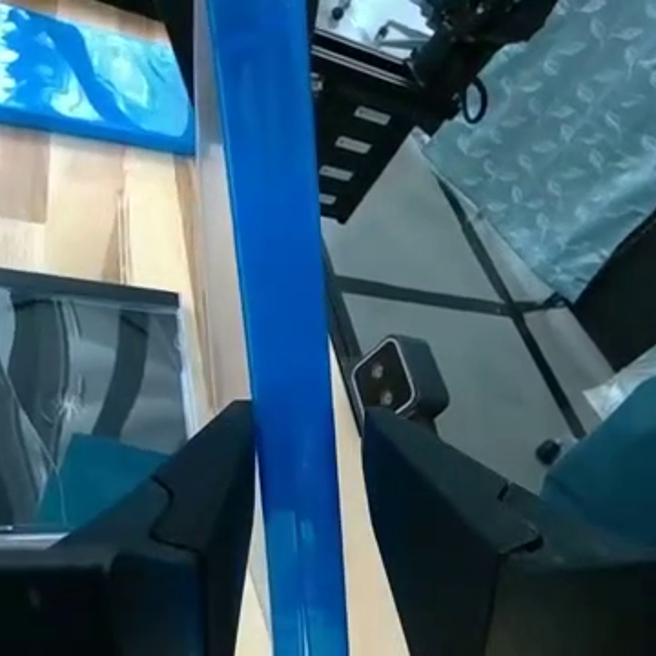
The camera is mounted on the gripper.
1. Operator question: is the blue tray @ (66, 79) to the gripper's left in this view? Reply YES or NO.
YES
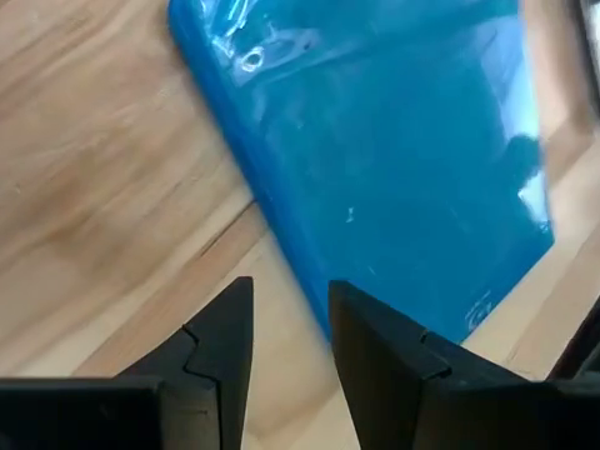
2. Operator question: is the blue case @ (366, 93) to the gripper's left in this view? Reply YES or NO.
NO
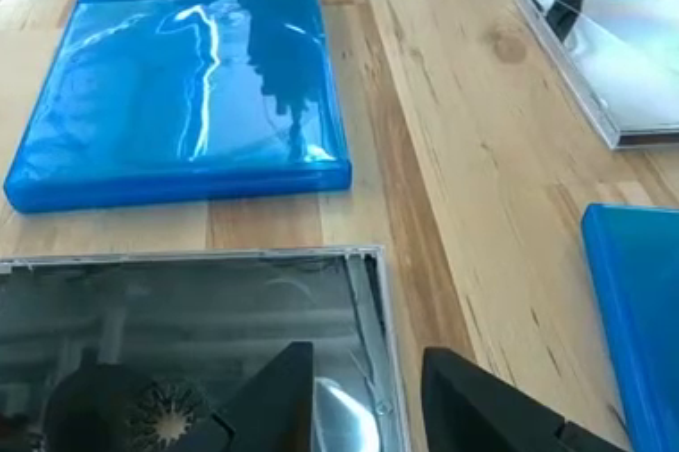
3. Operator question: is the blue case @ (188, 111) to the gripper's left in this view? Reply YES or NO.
YES
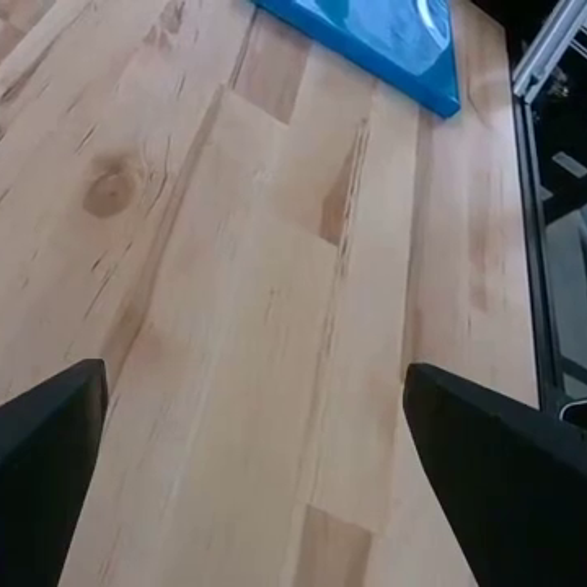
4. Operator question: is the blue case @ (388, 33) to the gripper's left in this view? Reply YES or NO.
NO
